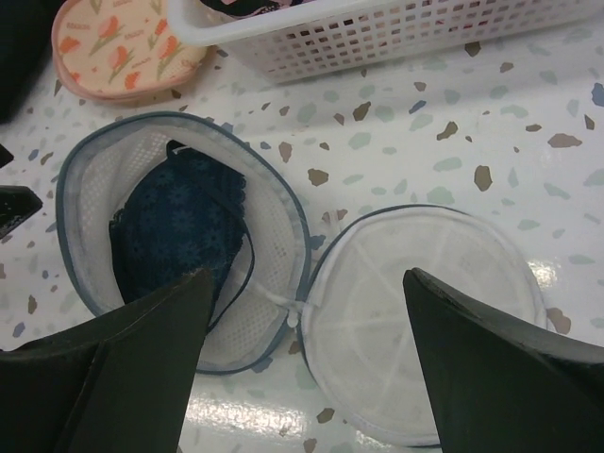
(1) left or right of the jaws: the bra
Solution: Left
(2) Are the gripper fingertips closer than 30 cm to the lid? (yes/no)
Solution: Yes
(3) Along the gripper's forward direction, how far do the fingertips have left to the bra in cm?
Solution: 7.2 cm
